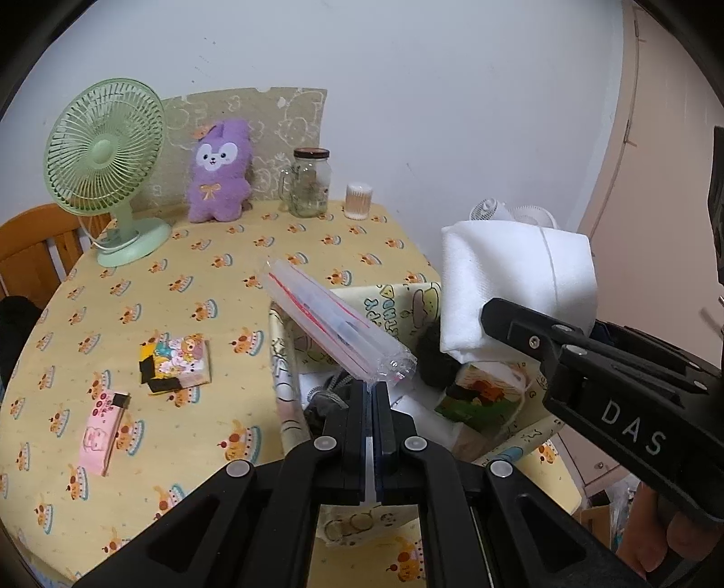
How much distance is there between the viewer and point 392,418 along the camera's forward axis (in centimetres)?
9.3

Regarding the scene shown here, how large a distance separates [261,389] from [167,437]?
0.10 meters

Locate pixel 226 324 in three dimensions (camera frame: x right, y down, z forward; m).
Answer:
(-0.159, 0.009, 0.293)

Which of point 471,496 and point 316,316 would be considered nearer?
point 471,496

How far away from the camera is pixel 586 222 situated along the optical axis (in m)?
0.82

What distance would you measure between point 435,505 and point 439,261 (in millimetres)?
879

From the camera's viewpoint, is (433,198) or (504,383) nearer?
(504,383)

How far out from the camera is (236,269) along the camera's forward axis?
1.232ft

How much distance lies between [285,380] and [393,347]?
0.06 meters

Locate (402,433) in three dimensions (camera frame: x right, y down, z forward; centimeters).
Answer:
(1.2, 3.9, 8.5)

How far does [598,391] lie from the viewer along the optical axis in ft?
0.15

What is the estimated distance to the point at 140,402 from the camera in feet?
0.64

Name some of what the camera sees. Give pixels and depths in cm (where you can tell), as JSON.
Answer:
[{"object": "clear plastic bag", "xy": [336, 327]}, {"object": "cotton swab tub", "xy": [359, 200], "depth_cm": 54.5}, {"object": "green fan", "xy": [107, 158]}, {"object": "counter", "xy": [136, 281], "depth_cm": 32.1}, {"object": "purple plush", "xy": [221, 172], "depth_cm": 43.3}, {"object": "glass jar", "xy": [310, 183]}]

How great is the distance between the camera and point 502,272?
0.406ft

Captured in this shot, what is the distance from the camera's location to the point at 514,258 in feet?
0.40

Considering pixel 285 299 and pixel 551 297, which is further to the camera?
pixel 285 299

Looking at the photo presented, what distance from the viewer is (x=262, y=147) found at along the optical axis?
1.663ft

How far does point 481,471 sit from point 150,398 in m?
0.28
